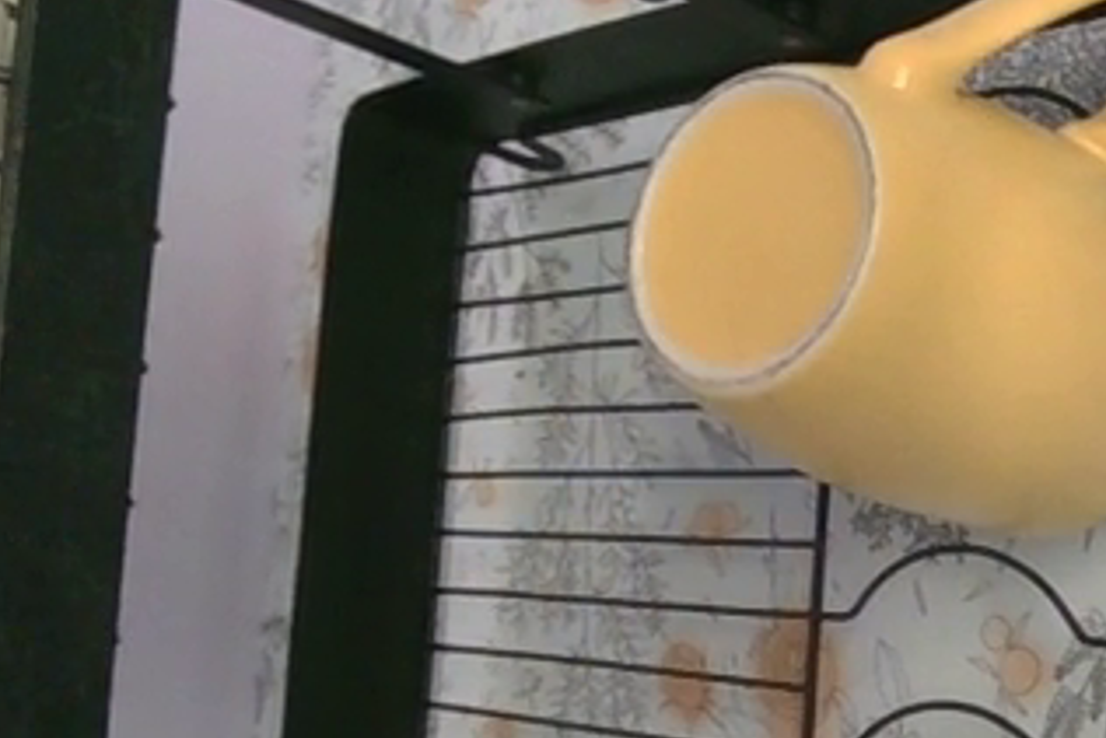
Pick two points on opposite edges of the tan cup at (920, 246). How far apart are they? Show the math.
True size ≈ 9.0 cm
Endpoints: (907, 34), (938, 516)
Size in pixels = √((938 − 907)² + (516 − 34)²) = 483 px
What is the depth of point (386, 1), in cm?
55.2
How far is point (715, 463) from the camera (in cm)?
42.9
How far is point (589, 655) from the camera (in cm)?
45.6
